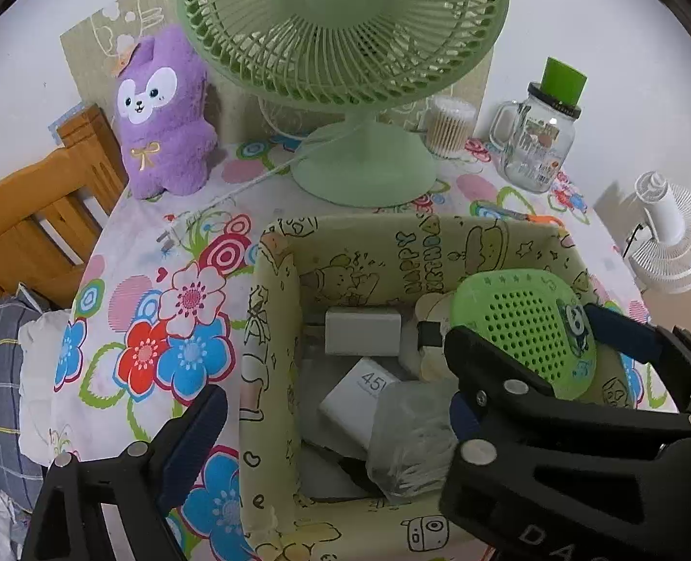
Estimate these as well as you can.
how far past the surface at (x=335, y=456) is the surface at (x=201, y=372), depth-wise
Report lengths in mm. A rough figure will do. Leave out the unit. -> 39
Give the depth of the surface at (x=294, y=66) relative to the camera. Report lengths in mm. A rough figure will do. Leave out the unit. -> 157
How far is the surface at (x=283, y=399) from me, looking through this camera (mm)? A rough figure will do. Leave out the unit. -> 130
Of the surface at (x=241, y=332) and the surface at (x=363, y=553), which has the smaller depth? -> surface at (x=363, y=553)
Tell me how far into the scene the surface at (x=538, y=330) sits, measured from the camera. Report lengths in mm. A rough figure will do. Leave out the unit. -> 119
What's the spatial distance between the surface at (x=335, y=456) and the surface at (x=283, y=399) (mm)? A rough figure will do. Leave out the unit. -> 69
